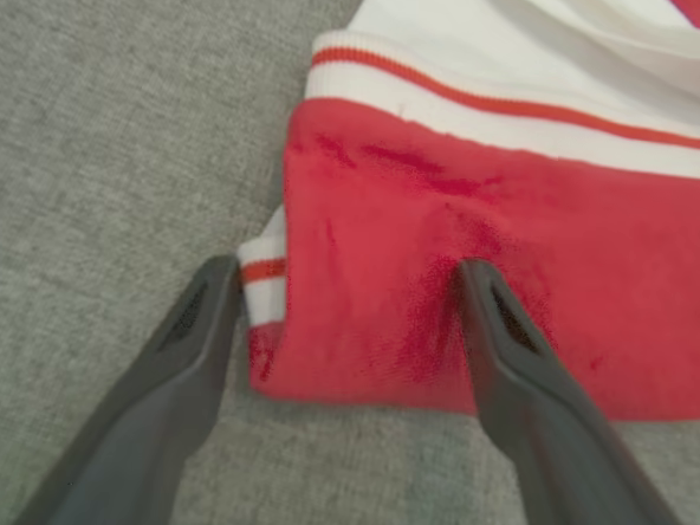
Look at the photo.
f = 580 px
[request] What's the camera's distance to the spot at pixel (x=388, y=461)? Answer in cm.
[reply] 9.7cm
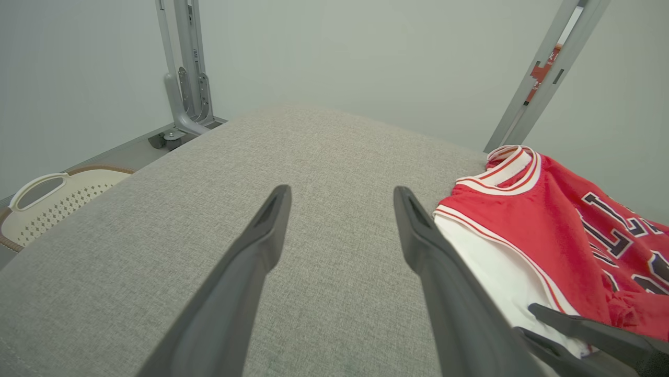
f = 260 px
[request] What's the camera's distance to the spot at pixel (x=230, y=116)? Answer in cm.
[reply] 96.8cm
